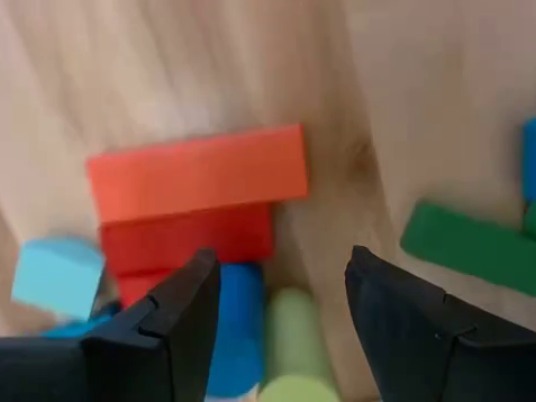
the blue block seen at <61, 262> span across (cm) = 3.7
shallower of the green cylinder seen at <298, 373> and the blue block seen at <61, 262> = green cylinder
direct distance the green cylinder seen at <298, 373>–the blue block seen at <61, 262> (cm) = 11.0
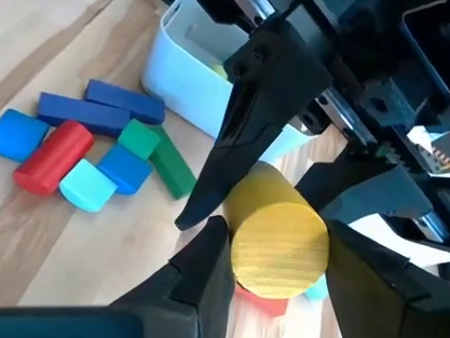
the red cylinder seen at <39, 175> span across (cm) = 2.8
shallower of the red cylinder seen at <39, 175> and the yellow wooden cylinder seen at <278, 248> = yellow wooden cylinder
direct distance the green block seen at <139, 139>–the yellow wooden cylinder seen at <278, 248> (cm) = 24.2
